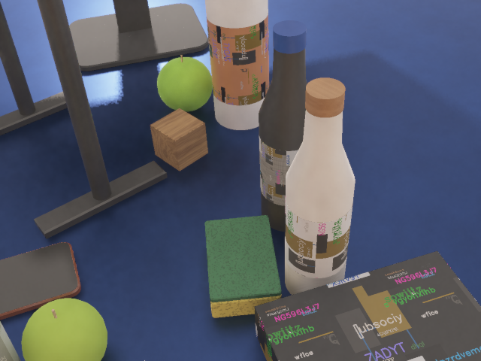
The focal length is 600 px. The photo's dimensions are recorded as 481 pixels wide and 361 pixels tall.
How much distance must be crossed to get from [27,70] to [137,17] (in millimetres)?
197

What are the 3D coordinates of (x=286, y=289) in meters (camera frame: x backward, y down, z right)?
(-0.605, 0.110, 0.047)

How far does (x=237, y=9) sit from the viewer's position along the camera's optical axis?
27.25 inches

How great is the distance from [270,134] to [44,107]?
0.410m

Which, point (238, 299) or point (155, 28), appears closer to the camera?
point (238, 299)

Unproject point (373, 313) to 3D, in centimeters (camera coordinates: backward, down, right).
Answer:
(-52.6, 11.6, 11.7)

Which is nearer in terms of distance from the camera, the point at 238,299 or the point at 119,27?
the point at 238,299

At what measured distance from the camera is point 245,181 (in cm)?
73.0

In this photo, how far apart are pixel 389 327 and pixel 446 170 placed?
28.3 cm

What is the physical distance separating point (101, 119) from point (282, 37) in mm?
394

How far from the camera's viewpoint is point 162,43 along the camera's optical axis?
0.973 metres

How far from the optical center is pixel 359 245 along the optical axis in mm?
645

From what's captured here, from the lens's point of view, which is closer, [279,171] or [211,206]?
[279,171]

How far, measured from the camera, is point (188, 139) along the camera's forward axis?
0.733 meters

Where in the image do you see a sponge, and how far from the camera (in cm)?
(240,265), 59.1 cm

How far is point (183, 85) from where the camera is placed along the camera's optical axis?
2.609ft

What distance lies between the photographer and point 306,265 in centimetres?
55.5

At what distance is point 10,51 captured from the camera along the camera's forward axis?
772 mm
